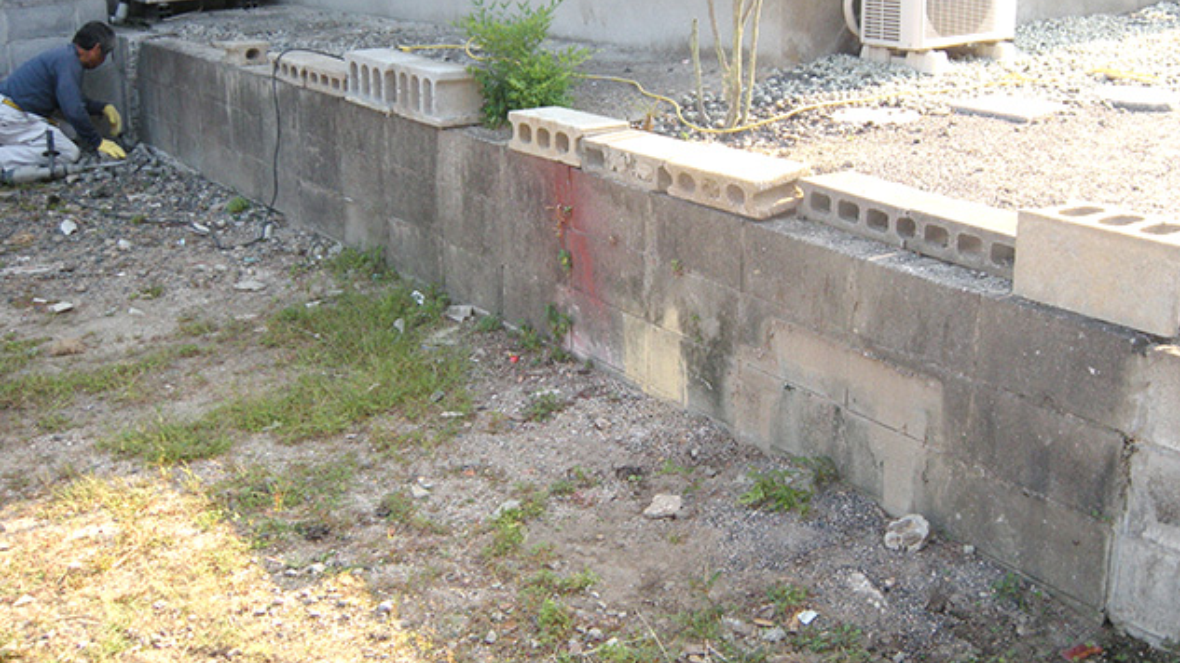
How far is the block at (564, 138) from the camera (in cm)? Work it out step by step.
Opposite edges: (509, 145), (630, 125)
Real size: about 40.2 cm
Apparent size = sqrt((630 - 509)^2 + (145 - 125)^2) = 123 px
Focal length: about 1340 px
Distance = focal length * real size / apparent size = 1340 * 40.2 / 123 = 438.0 cm
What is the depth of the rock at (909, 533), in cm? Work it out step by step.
Opposite edges: (885, 533), (929, 533)
Real size: about 10.4 cm
Apparent size = 929 - 885 = 44 px
Distance = focal length * real size / apparent size = 1340 * 10.4 / 44 = 316.7 cm
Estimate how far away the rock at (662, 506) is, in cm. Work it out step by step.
Opposite edges: (644, 509), (681, 509)
Real size: about 9.1 cm
Apparent size = 681 - 644 = 37 px
Distance = focal length * real size / apparent size = 1340 * 9.1 / 37 = 329.6 cm
